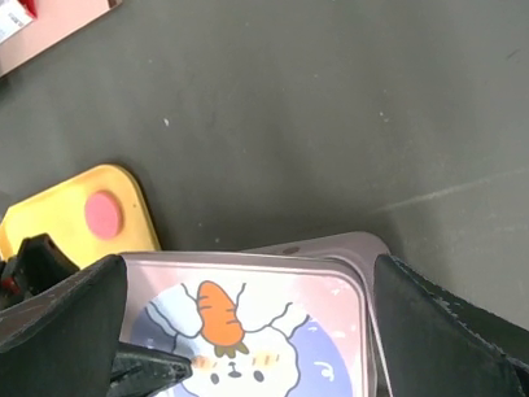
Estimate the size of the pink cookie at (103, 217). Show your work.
Physical size ≈ 4.6 cm
Opposite edges: (103, 190), (103, 239)
Size in pixels = 239 - 190 = 49 px
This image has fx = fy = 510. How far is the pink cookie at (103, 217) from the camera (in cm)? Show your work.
Depth = focal length * physical size / size in pixels = 510 * 4.6 / 49 = 47.9 cm
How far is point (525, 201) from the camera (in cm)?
30.2
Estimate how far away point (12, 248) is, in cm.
54.9
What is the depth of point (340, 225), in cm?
36.4
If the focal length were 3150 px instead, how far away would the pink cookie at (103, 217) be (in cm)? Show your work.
Depth = focal length * physical size / size in pixels = 3150 * 4.6 / 49 = 295.7 cm
